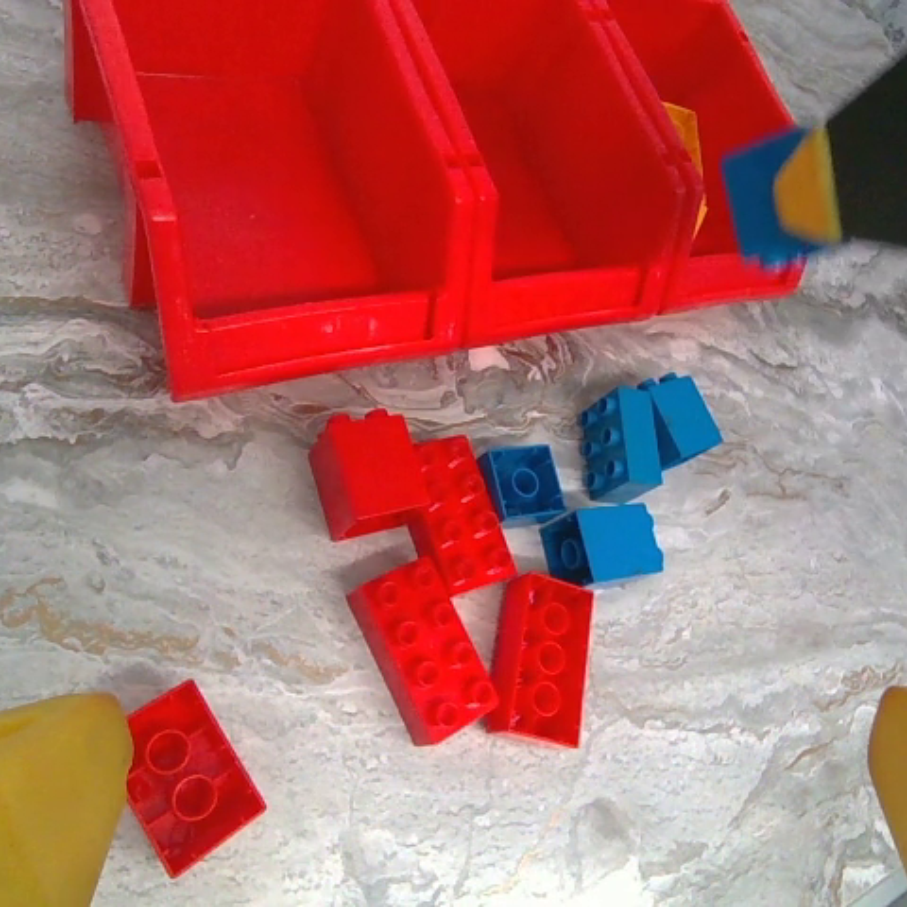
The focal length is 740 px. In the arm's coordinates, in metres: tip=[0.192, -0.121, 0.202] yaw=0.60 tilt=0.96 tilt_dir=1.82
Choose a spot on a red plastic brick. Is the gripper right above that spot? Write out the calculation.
Red plastic brick: pixel (193, 794)
Going straight down, the gripper lands at: (245, 770)
Gap right in the image ≈ -0.018 m
Gap up in the image ≈ -0.008 m
Image right, in the arm's axes = (cos(yaw), sin(yaw)) = (cos(0.60), sin(0.60)) = (0.825, 0.565)
Image up, in the arm's axes = (-sin(yaw), cos(yaw)) = (-0.565, 0.825)
Move = gap right × image right + gap up × image up = -0.018 × (0.825, 0.565) + (-0.008) × (-0.565, 0.825) = (-0.010, -0.017) m
Target = tip + move = (0.192, -0.121) + (-0.010, -0.017) = (0.182, -0.138) m
Distance to move = √((-0.010)² + (-0.017)²) = 0.01972 m
Lined up (within 0.02 m)? 0.01972 < 0.02, so yes
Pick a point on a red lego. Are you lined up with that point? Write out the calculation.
Red lego: pixel (541, 652)
Going straight down, the gripper lands at: (245, 770)
Gap right in the image ≈ 0.107 m
Gap up in the image ≈ 0.045 m
Image right, in the arm's axes = (cos(yaw), sin(yaw)) = (cos(0.60), sin(0.60)) = (0.825, 0.565)
Image up, in the arm's axes = (-sin(yaw), cos(yaw)) = (-0.565, 0.825)
Move = gap right × image right + gap up × image up = 0.107 × (0.825, 0.565) + 0.045 × (-0.565, 0.825) = (0.063, 0.098) m
Target = tip + move = (0.192, -0.121) + (0.063, 0.098) = (0.255, -0.023) m
Distance to move = √(0.063² + 0.098²) = 0.117 m
Lined up (within 0.02 m)? 0.117 ≥ 0.02, so no
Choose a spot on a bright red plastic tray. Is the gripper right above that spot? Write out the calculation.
Bright red plastic tray: pixel (365, 180)
Going straight down, the gripper lands at: (245, 770)
Gap right in the image ≈ 0.015 m
Gap up in the image ≈ 0.248 m
Image right, in the arm's axes = (cos(yaw), sin(yaw)) = (cos(0.60), sin(0.60)) = (0.825, 0.565)
Image up, in the arm's axes = (-sin(yaw), cos(yaw)) = (-0.565, 0.825)
Move = gap right × image right + gap up × image up = 0.015 × (0.825, 0.565) + 0.248 × (-0.565, 0.825) = (-0.128, 0.213) m
Target = tip + move = (0.192, -0.121) + (-0.128, 0.213) = (0.064, 0.092) m
Distance to move = √((-0.128)² + 0.213²) = 0.249 m
Lined up (within 0.02 m)? 0.249 ≥ 0.02, so no
